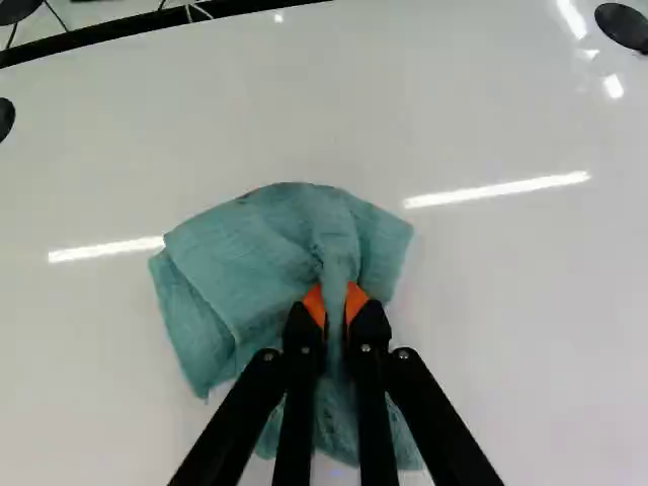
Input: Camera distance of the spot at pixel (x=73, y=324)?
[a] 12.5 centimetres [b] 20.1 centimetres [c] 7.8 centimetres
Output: b
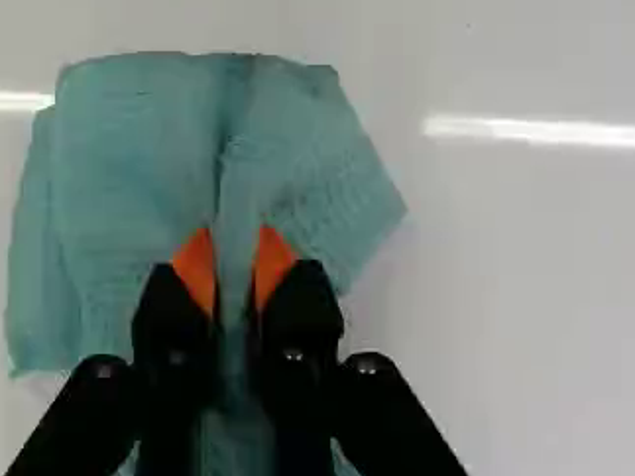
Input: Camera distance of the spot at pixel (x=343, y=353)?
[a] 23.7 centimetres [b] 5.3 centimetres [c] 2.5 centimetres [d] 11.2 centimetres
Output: a
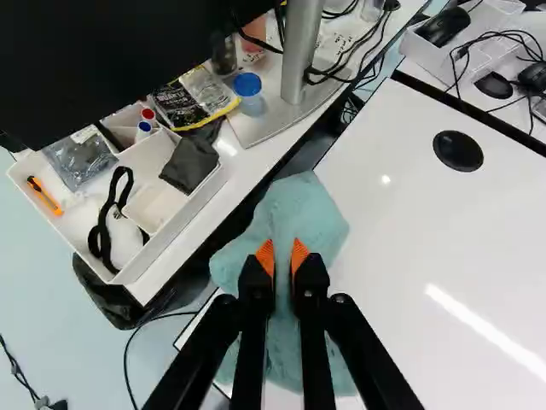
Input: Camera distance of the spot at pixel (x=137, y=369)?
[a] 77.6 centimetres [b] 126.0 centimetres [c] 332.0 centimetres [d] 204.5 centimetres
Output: a
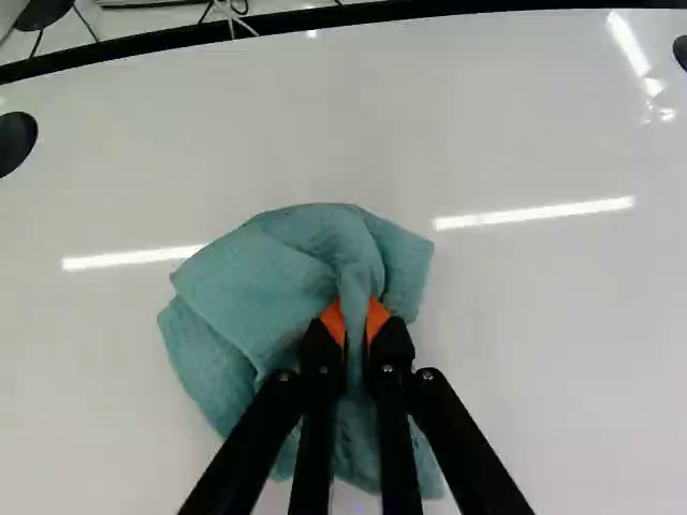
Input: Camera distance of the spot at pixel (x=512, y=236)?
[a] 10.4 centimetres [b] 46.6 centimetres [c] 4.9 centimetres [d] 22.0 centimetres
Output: d
